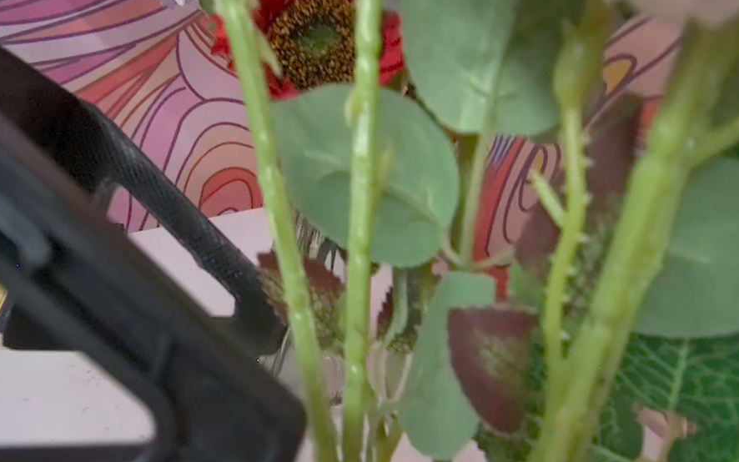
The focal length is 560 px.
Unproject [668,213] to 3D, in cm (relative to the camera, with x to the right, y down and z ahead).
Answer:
(4.1, -0.2, 8.4)

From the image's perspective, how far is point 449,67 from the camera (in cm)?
10.0

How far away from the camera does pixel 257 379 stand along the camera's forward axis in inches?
2.16

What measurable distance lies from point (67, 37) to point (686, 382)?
0.61 m

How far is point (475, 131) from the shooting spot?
10.2 cm

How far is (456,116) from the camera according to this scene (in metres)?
0.10

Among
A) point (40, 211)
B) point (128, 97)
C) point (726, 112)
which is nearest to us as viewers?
point (40, 211)

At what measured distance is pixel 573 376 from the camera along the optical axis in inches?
3.52

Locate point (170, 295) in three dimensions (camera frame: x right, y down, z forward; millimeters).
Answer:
(-20, 6, 52)

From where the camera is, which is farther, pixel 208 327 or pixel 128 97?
pixel 128 97

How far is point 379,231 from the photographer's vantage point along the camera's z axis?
110mm

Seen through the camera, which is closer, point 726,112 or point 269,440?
point 269,440

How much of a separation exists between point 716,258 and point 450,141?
45mm

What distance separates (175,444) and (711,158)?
0.08m

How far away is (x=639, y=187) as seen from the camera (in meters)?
0.08

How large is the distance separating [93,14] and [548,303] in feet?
1.96

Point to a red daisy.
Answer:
(317, 28)

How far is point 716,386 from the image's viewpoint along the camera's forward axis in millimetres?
96
